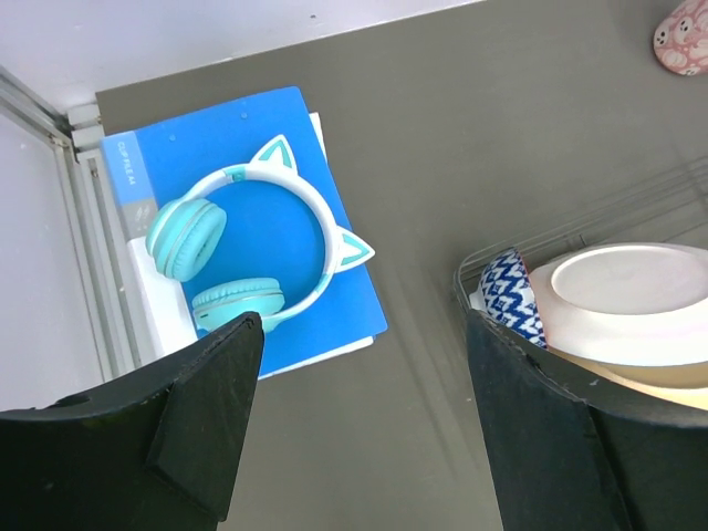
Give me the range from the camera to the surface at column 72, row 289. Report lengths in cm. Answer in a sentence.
Relative to the camera, the surface at column 72, row 289 sits at a depth of 49.5 centimeters.
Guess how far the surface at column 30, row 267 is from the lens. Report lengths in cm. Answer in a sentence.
The distance from the camera to the surface at column 30, row 267 is 43.6 centimeters.
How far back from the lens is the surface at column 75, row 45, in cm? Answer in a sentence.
Seen from the camera, the surface at column 75, row 45 lies at a depth of 44.9 centimeters.
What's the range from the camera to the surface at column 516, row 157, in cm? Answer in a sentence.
From the viewpoint of this photo, the surface at column 516, row 157 is 53.3 centimeters away.
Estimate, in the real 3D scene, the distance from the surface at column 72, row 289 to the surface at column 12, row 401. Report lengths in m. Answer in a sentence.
The real-world distance between the surface at column 72, row 289 and the surface at column 12, row 401 is approximately 0.160 meters.
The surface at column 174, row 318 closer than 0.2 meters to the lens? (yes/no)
no
